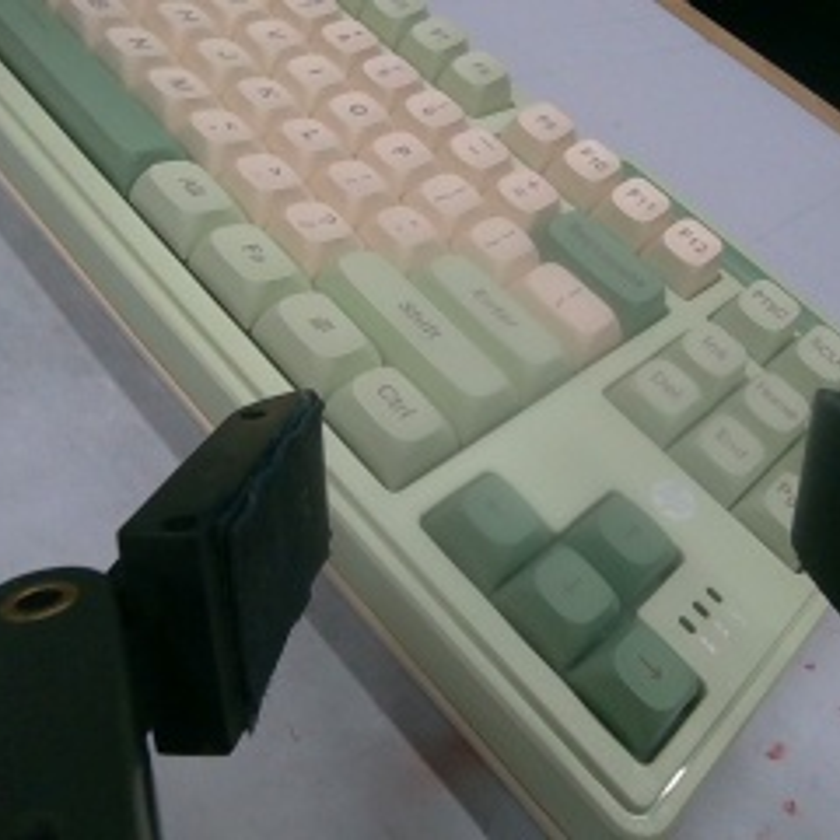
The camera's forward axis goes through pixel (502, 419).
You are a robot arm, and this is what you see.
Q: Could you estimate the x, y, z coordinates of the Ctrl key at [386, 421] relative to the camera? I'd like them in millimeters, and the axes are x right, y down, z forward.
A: [-22, 0, 145]
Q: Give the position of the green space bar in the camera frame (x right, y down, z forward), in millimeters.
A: [-95, -73, 174]
